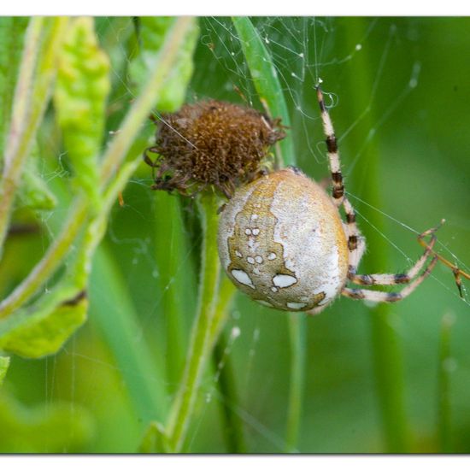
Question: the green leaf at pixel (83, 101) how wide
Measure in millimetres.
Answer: Approximately 5 millimetres

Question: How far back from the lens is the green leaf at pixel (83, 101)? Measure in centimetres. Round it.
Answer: Approximately 10 centimetres

